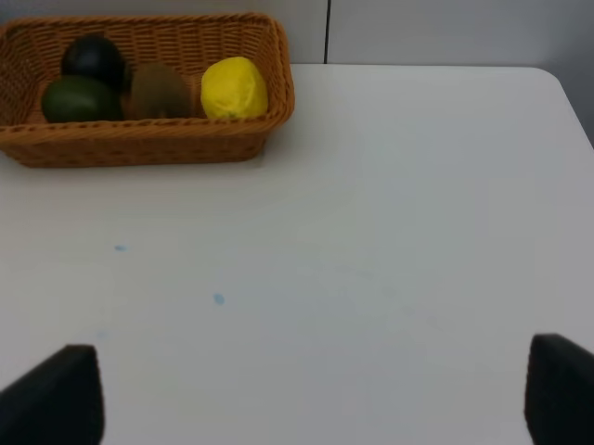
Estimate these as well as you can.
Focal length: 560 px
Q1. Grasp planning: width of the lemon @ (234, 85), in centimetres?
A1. Approx. 5 centimetres

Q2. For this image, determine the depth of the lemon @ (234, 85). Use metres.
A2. Approx. 0.46 metres

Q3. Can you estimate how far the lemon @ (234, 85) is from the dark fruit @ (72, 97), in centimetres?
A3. Approx. 13 centimetres

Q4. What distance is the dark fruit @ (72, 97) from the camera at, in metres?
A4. Approx. 0.47 metres

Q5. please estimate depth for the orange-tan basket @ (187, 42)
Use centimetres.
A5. Approx. 55 centimetres

